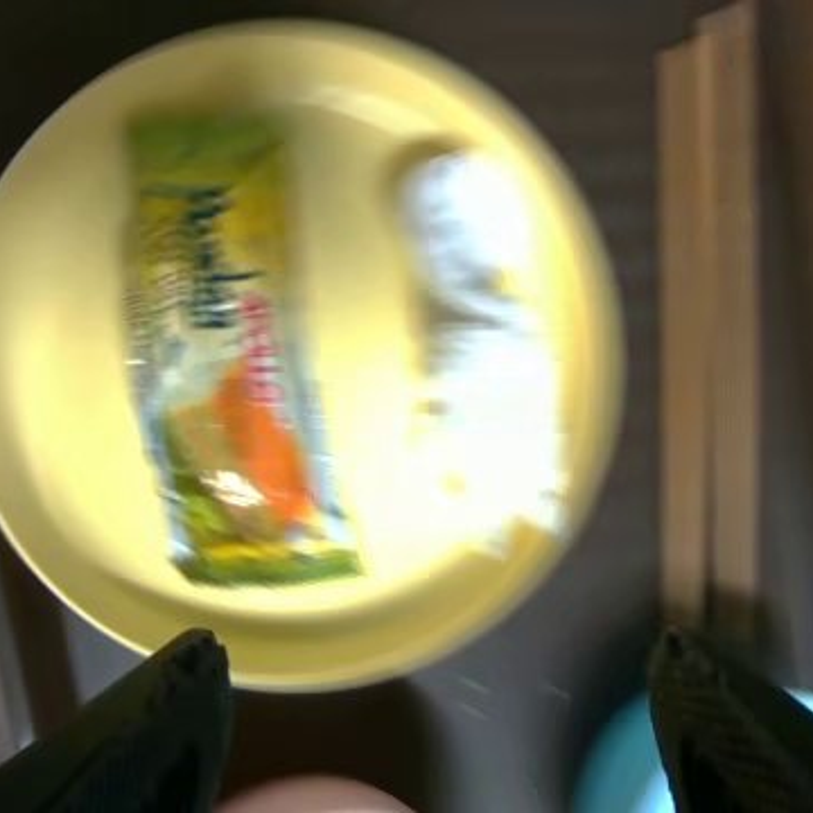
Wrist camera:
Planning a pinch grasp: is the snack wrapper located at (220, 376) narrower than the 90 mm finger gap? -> yes
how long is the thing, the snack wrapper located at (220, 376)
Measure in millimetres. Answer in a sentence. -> I'd guess 129 mm.
